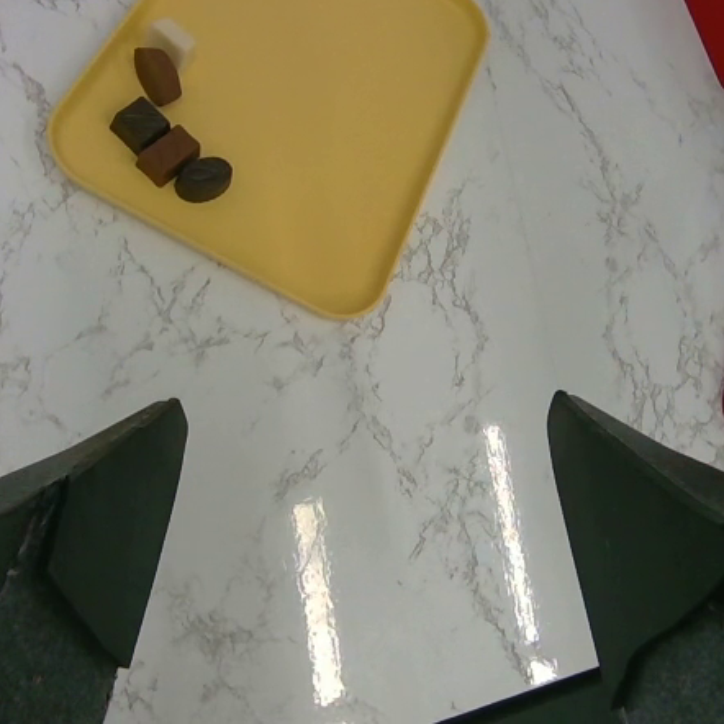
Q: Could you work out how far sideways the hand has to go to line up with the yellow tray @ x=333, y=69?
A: 23 millimetres to the left
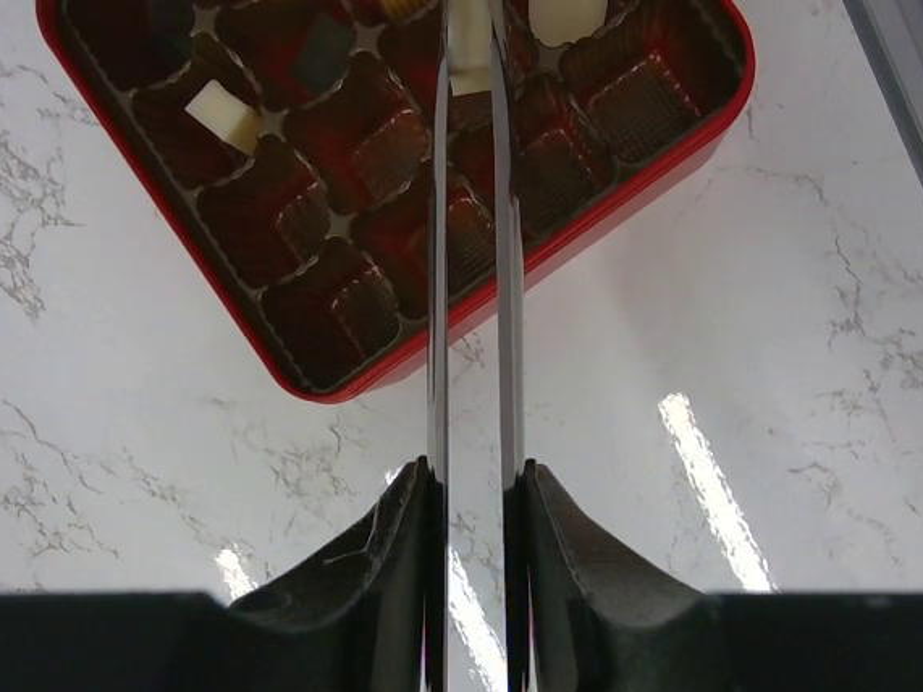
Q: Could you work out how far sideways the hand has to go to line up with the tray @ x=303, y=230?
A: 74 millimetres to the left
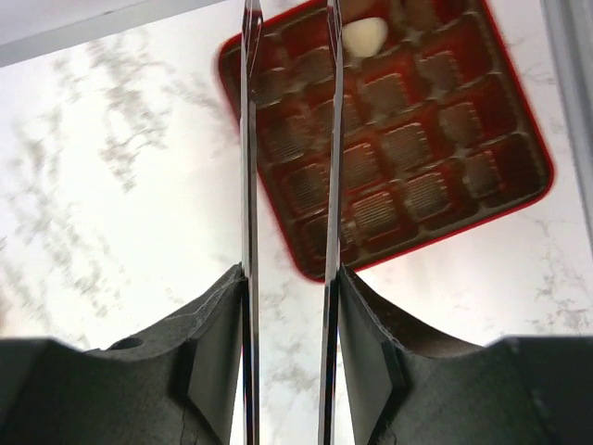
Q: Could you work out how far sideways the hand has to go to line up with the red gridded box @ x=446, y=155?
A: 113 millimetres to the right
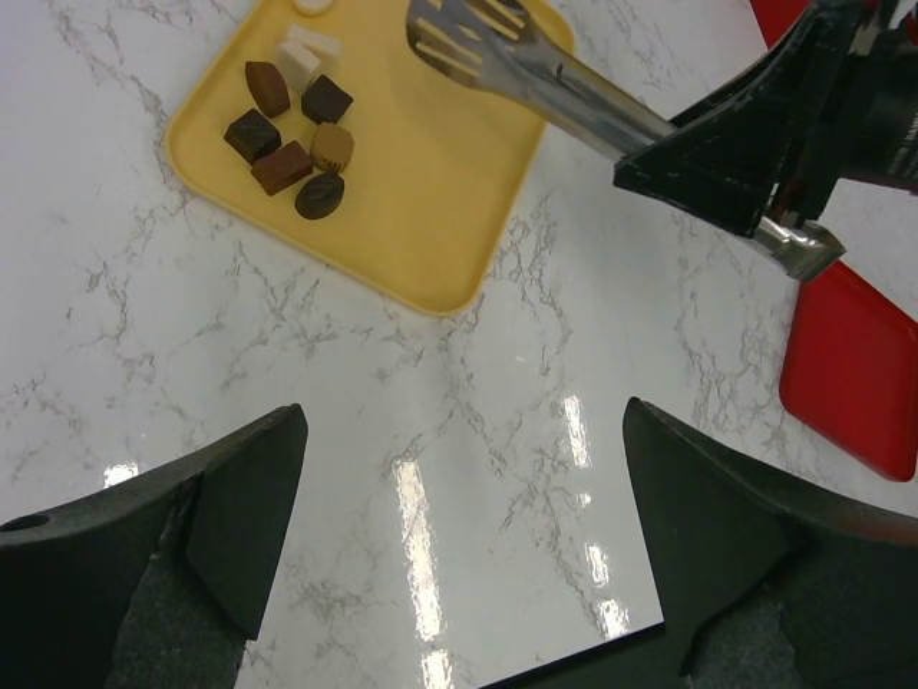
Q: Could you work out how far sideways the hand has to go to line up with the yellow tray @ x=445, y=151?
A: 14 millimetres to the left
